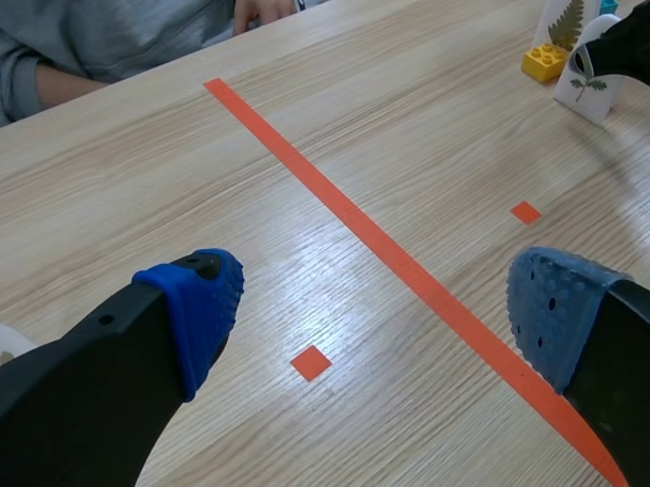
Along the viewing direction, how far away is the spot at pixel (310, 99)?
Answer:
19.7 inches.
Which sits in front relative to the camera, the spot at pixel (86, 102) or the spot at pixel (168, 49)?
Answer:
The spot at pixel (86, 102).
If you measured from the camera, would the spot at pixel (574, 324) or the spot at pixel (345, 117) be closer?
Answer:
The spot at pixel (574, 324).
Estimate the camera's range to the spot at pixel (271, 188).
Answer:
16.7 inches.
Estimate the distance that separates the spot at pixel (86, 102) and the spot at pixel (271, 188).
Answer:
9.5 inches.
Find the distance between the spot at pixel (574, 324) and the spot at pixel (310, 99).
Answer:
17.4 inches.
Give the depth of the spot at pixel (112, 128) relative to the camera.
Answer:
19.0 inches.
